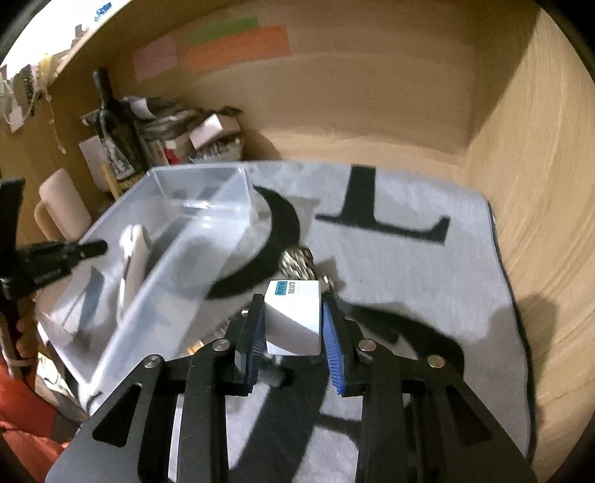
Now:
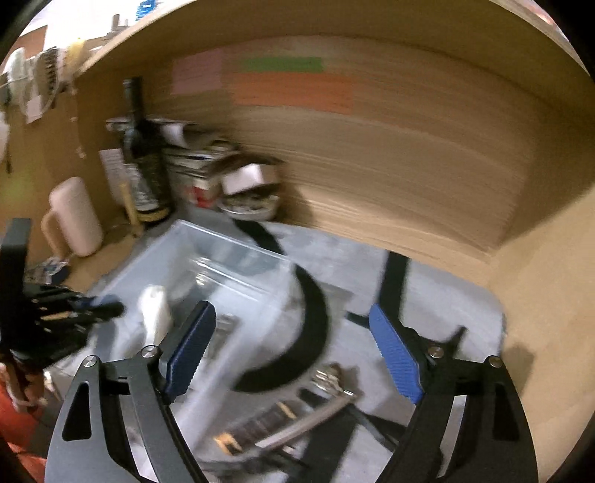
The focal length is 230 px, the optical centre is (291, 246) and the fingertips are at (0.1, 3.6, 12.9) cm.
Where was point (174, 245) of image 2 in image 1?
[149, 191]
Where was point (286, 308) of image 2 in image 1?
[256, 221]
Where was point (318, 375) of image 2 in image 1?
[285, 260]
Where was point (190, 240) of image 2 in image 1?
[162, 184]
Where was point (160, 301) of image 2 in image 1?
[137, 233]
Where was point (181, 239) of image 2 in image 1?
[153, 185]
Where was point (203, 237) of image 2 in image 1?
[172, 177]
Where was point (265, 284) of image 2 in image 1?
[231, 203]
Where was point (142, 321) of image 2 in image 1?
[123, 256]
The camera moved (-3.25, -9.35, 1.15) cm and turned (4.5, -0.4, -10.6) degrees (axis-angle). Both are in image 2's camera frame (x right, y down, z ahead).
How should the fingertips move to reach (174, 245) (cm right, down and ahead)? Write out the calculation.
In image 1: (149, 191)
Lens distortion: too large to triangulate
Estimated depth ~ 27.6 cm
Right of the camera ~ -15.4 cm
Down from the camera ~ -0.1 cm
From the fingertips = (right, down, depth) - fingertips = (-15.4, -0.1, 27.6) - (0.1, 3.6, 12.9) = (-15.5, -3.7, 14.7) cm
Between the fingers? no
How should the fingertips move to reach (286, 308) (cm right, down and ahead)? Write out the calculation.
In image 1: (256, 221)
Lens distortion: small
With the camera's turn undone = (256, 221) rotated by (-4.5, 0.4, 10.6) degrees = (261, 233)
Disparity in y = 233 - 308 = -75 px
Pixels from centre = 233 - 246 = -13 px
Depth = (focal length * move down - pixels from centre * move ahead) / disparity = (230 * (-9.35) - (-13) * 1.15) / (-75) = (-2150.5 - (-14.95)) / (-75) = -2135.55 / (-75) = 28.5 cm
Right of the camera = (x - centre x) * depth / focal length = (286 - 291) * 28.5 / 230 = -0.6 cm
Down from the camera = (y - centre y) * depth / focal length = (308 - 246) * 28.5 / 230 = 7.7 cm
From the fingertips = (right, down, depth) - fingertips = (-0.6, 7.7, 28.5) - (0.1, 3.6, 12.9) = (-0.7, 4.1, 15.6) cm
Between the fingers? no
